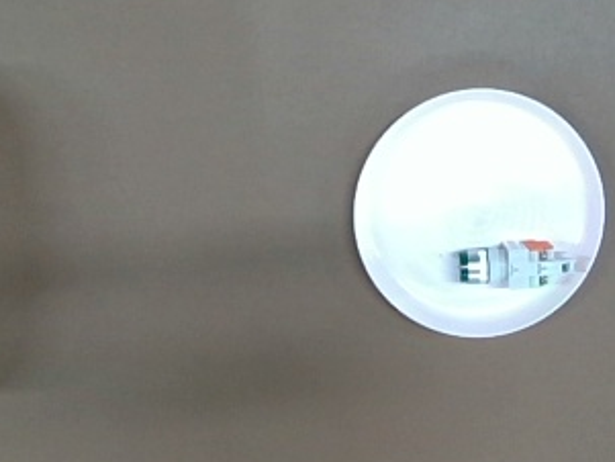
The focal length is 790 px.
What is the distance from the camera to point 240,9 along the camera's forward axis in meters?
0.592

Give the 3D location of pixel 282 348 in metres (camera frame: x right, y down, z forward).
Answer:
(-0.018, 0.093, 0.624)

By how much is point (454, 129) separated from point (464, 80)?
1.46 inches

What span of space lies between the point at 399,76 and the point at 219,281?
0.208 m

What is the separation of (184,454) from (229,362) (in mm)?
88

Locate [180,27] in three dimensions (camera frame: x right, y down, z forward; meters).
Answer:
(-0.093, -0.150, 0.598)

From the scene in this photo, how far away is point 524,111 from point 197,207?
0.838ft

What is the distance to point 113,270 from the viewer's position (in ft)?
2.064

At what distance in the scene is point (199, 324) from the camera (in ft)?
2.060

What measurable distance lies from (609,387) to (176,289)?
0.348 m

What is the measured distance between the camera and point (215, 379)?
633 millimetres

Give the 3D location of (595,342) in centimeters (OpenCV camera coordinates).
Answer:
(22.4, 8.7, 59.8)

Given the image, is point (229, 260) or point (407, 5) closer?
point (407, 5)

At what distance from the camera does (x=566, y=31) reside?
56.9cm

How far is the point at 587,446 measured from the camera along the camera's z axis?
0.610 m

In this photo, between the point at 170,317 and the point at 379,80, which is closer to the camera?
the point at 379,80

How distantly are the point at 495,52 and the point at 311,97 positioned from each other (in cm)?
13.9

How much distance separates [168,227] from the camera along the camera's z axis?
2.034ft

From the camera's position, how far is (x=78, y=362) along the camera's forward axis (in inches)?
25.29

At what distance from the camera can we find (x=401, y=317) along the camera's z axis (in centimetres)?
61.1

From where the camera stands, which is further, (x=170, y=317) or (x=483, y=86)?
(x=170, y=317)
